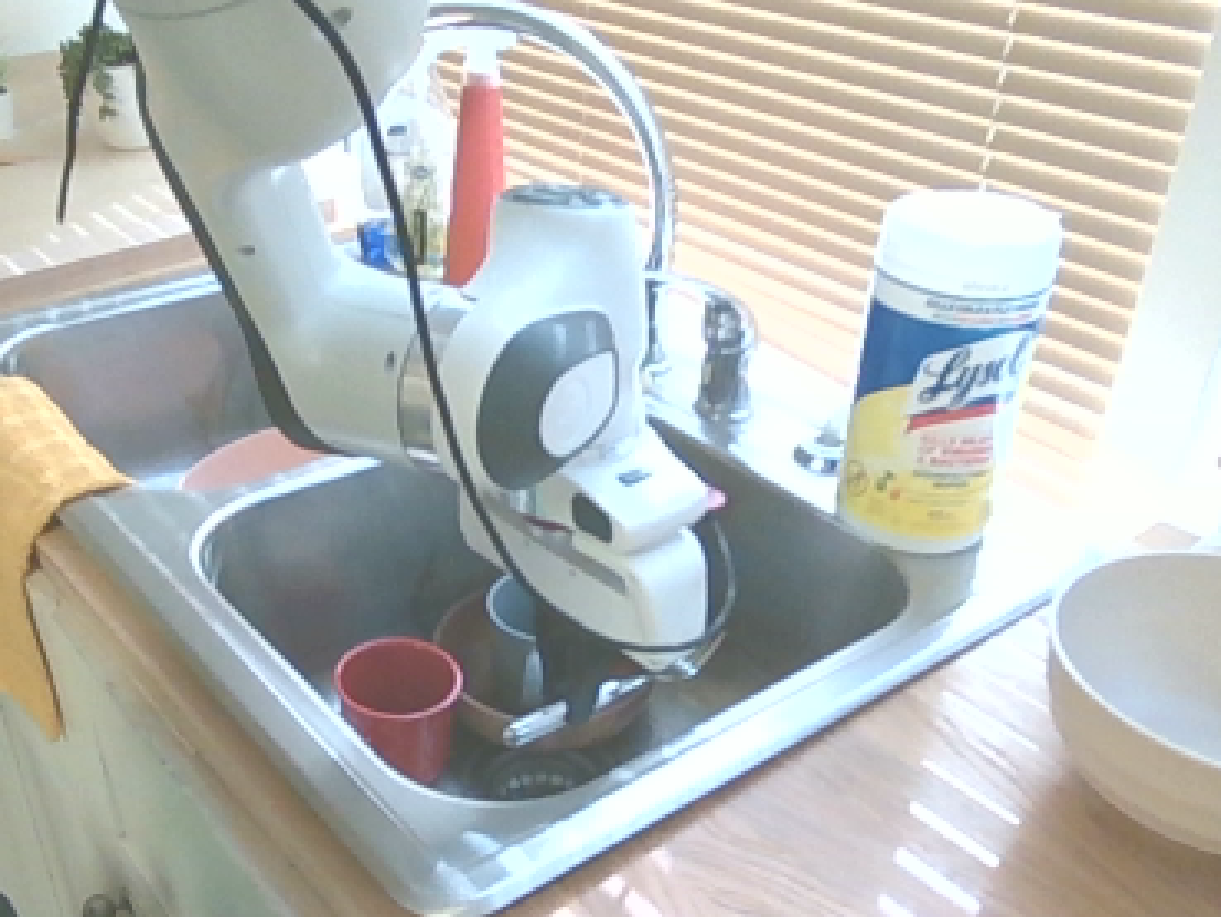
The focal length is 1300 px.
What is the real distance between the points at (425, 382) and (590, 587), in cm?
19.4
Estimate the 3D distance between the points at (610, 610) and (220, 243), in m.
0.301
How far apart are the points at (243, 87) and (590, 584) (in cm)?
37.8
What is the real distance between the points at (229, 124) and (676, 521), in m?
0.328
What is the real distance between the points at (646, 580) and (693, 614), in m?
0.043
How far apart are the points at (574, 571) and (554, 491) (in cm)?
6.8
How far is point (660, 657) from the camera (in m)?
0.733
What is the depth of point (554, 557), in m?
0.785
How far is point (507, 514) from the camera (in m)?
0.817
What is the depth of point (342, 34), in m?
0.438
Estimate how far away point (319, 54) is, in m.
0.440
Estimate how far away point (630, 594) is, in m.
0.732
